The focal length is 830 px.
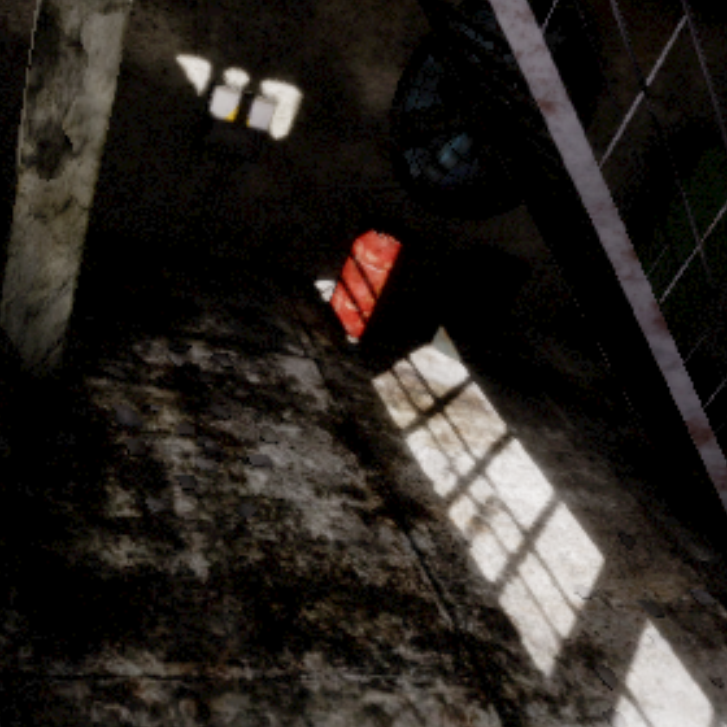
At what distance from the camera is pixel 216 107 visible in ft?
27.2

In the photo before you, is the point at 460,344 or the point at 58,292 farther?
the point at 460,344

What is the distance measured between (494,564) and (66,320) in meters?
3.52

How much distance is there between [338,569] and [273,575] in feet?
1.64

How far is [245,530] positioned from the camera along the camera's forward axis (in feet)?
17.5

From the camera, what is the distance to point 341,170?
9.13 meters

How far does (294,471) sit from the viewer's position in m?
6.17

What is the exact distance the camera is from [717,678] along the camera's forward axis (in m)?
5.99

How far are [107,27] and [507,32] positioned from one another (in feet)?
7.23

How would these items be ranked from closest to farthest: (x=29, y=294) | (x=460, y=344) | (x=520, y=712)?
(x=520, y=712) < (x=29, y=294) < (x=460, y=344)

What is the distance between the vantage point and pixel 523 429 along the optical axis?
8.30 m

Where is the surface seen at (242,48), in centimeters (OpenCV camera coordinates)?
(-117, -275, 819)

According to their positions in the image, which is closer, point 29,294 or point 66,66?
point 66,66

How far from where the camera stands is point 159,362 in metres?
6.77

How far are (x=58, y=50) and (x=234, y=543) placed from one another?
3.04 metres

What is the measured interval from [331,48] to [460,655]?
581 cm

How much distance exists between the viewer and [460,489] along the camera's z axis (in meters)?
6.89

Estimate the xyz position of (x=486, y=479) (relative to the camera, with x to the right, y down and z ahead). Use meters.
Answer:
(1.00, 1.02, 7.20)

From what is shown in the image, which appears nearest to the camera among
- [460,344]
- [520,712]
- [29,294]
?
[520,712]

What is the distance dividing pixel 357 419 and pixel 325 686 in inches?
121

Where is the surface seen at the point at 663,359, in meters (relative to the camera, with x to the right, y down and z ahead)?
(1.78, 0.05, 5.55)

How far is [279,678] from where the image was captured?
14.2 feet
